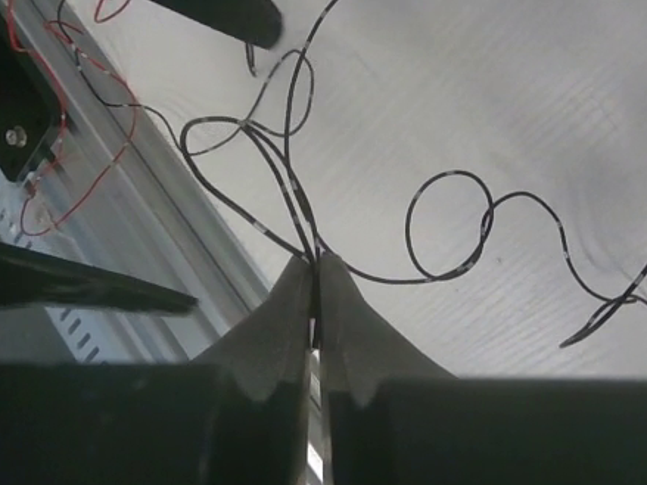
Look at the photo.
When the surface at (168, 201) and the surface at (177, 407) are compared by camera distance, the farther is the surface at (168, 201).
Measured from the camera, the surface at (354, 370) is 7.7 centimeters away.
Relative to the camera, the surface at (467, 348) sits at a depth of 26.1 centimeters.
